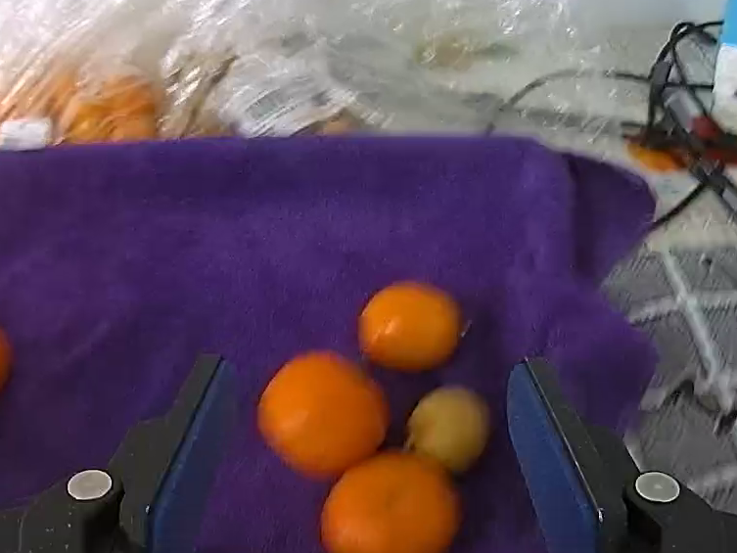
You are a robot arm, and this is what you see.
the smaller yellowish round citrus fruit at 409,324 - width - 3.8 cm
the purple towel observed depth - 28.5 cm
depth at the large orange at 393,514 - 16.1 cm
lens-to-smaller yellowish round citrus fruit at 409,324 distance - 21.3 cm
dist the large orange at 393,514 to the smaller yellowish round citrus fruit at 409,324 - 7.1 cm
